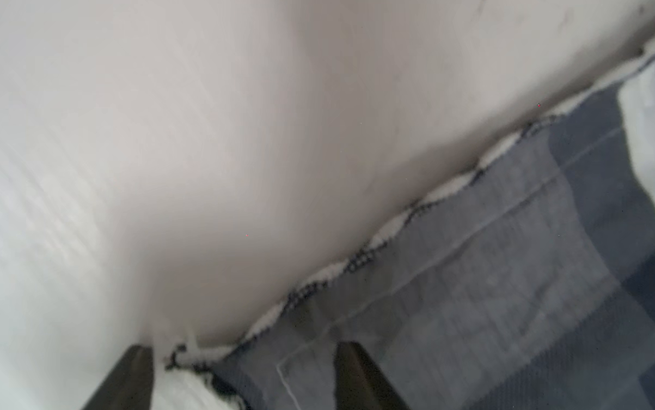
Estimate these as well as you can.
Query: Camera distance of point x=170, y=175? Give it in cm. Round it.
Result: Depth: 9 cm.
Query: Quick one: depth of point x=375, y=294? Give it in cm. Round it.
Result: That's 11 cm.
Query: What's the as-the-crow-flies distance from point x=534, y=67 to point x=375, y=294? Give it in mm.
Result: That's roughly 75 mm.
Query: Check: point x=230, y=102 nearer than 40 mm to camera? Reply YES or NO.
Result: NO
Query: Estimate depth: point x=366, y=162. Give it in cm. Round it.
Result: Around 10 cm.
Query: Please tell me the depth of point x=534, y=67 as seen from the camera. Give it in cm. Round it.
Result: Its depth is about 11 cm.
